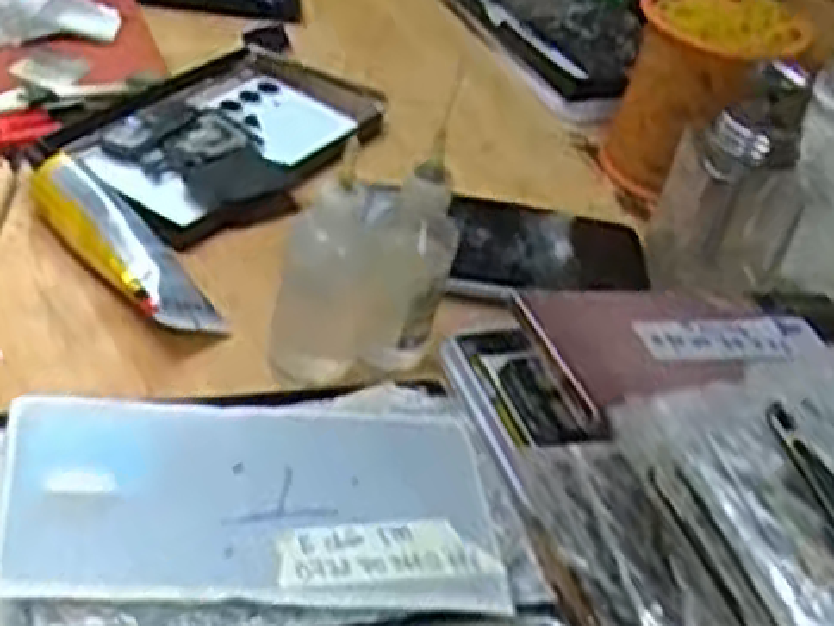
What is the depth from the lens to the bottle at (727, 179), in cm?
60.0
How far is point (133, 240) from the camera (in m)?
0.541
